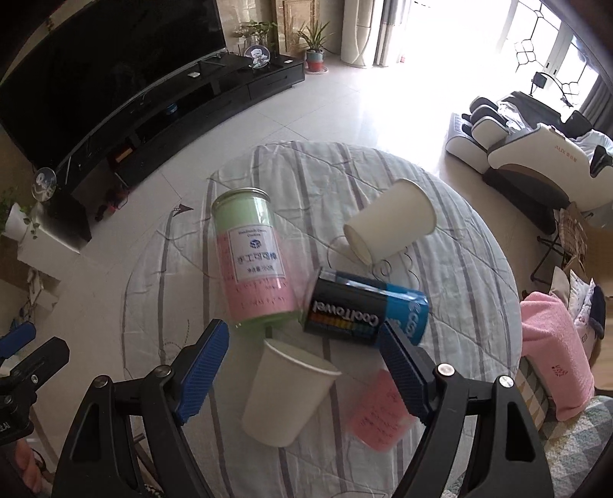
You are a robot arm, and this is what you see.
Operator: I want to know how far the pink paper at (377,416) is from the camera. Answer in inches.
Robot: Depth: 6.4 in.
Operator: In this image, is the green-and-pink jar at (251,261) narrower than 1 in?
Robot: No
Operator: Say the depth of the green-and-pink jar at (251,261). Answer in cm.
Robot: 19.8 cm, roughly.
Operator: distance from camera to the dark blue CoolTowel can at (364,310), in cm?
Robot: About 18.7 cm from the camera.
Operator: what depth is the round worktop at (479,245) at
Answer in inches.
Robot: Depth: 10.5 in.
